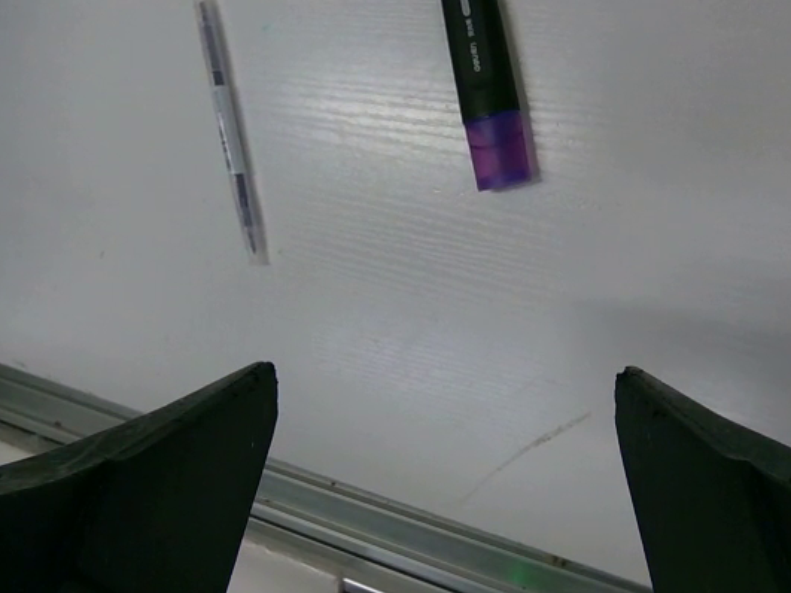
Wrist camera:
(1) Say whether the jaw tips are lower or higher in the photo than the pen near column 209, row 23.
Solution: lower
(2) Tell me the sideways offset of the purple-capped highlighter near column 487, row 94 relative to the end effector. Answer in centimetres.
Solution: 1.5 cm to the right
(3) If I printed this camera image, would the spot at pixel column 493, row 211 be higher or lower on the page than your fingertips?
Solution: higher
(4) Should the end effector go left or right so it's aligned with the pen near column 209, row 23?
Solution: left
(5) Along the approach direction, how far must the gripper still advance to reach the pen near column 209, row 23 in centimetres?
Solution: 24.1 cm
